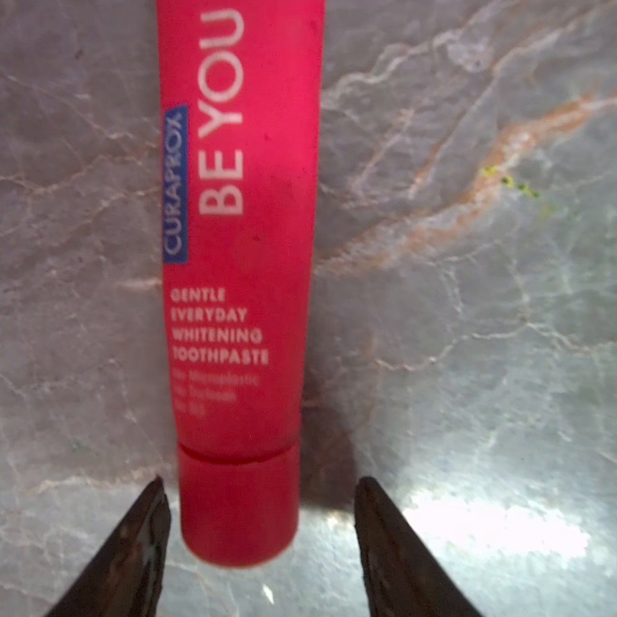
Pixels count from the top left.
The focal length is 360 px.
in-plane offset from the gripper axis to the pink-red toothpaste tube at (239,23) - 0.5 centimetres to the left, then 10.1 centimetres up
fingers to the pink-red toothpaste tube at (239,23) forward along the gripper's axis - 2.7 centimetres
